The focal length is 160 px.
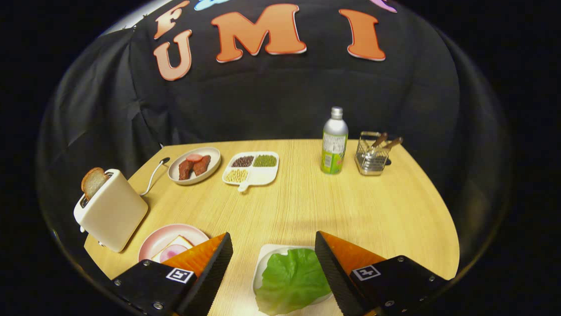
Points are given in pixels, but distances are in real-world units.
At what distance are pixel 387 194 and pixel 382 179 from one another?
0.199 feet

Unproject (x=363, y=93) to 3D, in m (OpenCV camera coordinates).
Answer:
(0.342, -0.307, 0.564)

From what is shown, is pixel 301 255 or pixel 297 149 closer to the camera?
pixel 301 255

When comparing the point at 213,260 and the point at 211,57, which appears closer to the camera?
the point at 213,260

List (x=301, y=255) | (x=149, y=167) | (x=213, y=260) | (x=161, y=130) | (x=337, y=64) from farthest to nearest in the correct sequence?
1. (x=161, y=130)
2. (x=149, y=167)
3. (x=337, y=64)
4. (x=301, y=255)
5. (x=213, y=260)

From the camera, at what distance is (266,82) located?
611mm

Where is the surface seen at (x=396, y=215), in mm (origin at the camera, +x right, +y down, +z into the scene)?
(268, 143, 282)

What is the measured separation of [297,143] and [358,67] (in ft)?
1.457

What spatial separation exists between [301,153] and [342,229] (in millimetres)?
320

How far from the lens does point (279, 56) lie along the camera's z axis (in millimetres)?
526

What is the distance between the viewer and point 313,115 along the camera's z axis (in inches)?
26.23

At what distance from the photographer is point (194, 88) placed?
2.258 ft

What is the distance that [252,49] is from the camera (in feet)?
1.689

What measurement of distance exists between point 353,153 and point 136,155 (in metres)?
1.260

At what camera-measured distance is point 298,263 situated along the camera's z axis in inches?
8.40

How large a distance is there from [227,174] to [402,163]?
56.7 cm

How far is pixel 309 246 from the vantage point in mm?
256

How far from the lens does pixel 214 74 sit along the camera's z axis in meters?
0.617

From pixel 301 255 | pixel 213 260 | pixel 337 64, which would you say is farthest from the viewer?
pixel 337 64

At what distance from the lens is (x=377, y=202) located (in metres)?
0.326

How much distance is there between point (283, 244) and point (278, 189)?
170mm

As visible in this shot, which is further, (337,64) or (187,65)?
(187,65)

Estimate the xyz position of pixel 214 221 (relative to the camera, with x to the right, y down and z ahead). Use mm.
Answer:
(-151, 164, 326)
